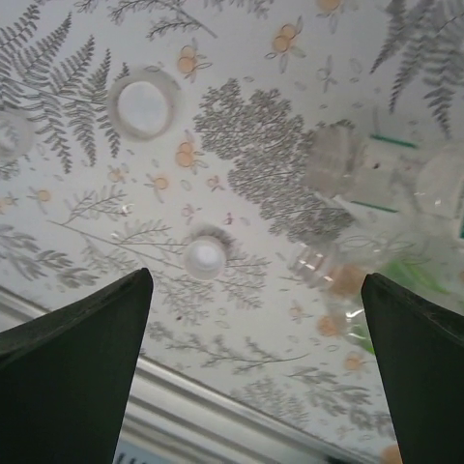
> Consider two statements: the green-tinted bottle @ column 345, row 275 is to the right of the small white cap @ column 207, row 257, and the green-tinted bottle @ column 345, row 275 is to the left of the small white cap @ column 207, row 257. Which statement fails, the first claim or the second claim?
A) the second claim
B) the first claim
A)
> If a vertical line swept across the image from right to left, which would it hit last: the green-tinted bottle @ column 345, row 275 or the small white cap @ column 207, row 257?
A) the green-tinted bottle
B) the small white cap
B)
